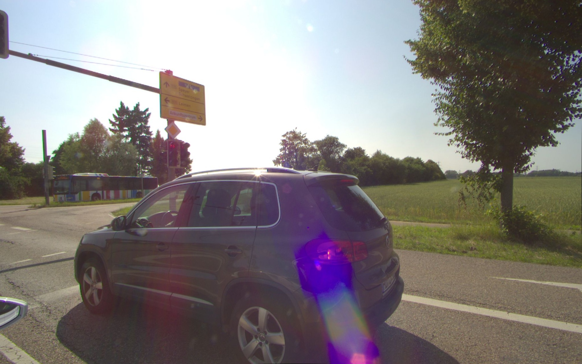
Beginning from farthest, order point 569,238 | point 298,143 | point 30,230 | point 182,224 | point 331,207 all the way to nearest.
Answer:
point 298,143 → point 30,230 → point 569,238 → point 182,224 → point 331,207

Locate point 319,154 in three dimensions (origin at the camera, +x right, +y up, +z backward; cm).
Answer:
(471, 526, -4955)

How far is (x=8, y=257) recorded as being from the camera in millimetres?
6629

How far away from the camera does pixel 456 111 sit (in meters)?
8.34

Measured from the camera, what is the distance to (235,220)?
2.70 meters

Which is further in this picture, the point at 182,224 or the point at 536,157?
the point at 536,157

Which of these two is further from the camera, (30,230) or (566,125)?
(30,230)

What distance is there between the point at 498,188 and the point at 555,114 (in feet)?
7.06

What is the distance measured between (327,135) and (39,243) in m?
45.9

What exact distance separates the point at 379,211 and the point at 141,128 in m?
66.9

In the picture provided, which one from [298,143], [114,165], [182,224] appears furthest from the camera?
[298,143]

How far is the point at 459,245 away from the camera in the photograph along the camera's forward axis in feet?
24.6

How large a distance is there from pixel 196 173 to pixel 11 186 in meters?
63.1

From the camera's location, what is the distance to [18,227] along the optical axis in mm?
11576

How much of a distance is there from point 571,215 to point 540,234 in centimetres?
590

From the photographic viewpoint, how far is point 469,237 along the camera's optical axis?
27.4 feet

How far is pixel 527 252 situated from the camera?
6.63 meters

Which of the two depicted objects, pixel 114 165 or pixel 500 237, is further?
pixel 114 165

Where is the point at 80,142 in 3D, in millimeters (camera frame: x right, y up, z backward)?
(-30892, 6420, -43653)

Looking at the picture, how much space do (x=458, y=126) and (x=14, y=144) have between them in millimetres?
55707

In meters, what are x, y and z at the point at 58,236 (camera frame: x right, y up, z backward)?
(-7.40, -1.48, -9.47)

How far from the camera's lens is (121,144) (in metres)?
47.2

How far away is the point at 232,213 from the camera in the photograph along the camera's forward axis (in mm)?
2657
